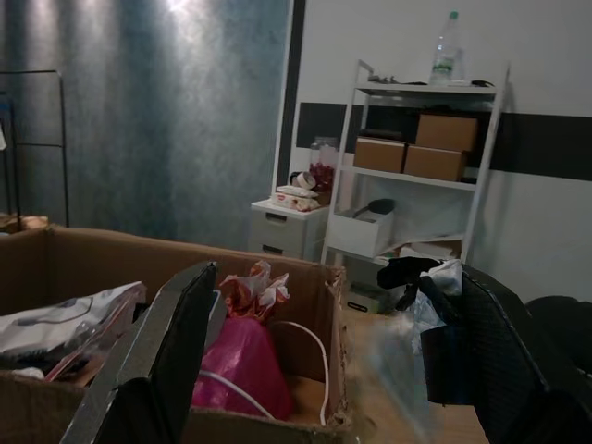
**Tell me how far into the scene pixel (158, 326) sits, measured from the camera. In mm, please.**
73 mm

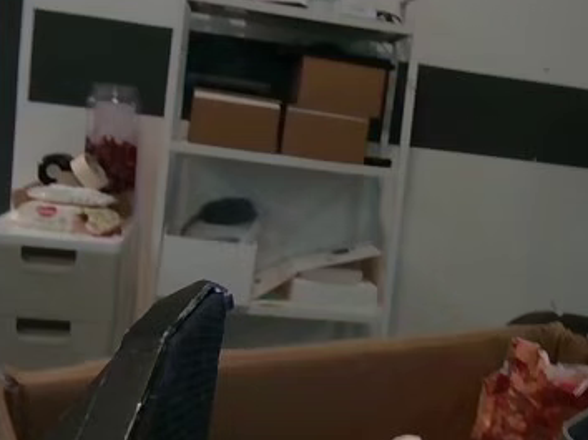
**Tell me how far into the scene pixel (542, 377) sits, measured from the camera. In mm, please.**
455 mm

